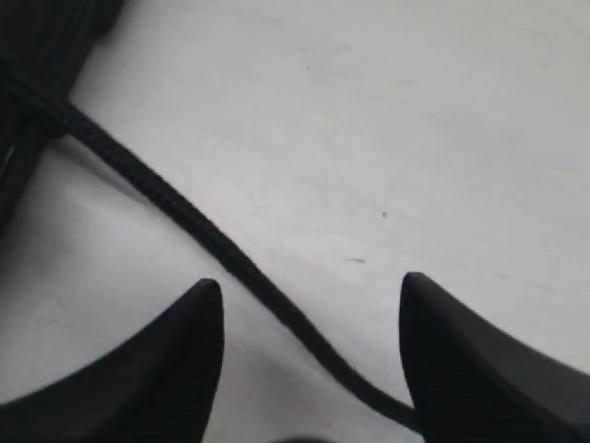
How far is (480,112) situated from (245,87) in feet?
0.35

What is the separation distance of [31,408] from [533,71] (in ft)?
0.76

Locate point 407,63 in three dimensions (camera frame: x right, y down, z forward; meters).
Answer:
(0.052, -0.065, 0.211)

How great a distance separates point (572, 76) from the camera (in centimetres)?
21.8

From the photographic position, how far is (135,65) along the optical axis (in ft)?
0.65

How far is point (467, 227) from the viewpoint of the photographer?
19.7cm

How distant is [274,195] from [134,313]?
7.2cm

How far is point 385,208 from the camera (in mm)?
195

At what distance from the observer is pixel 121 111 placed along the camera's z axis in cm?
19.2

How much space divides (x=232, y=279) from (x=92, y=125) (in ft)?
0.27

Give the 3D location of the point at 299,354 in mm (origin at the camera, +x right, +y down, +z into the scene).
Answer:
(2, 59, 178)

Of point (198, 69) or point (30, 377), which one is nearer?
point (30, 377)

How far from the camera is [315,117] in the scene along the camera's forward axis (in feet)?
0.66

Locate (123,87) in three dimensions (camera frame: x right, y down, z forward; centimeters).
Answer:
(-7.3, -4.9, 19.4)

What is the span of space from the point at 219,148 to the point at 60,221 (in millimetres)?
69

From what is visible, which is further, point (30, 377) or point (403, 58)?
point (403, 58)

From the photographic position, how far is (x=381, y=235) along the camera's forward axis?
19.2cm

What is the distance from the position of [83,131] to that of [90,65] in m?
0.03

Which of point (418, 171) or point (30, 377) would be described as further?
point (418, 171)

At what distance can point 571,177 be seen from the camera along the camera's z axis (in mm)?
207

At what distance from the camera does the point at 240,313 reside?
17.9cm
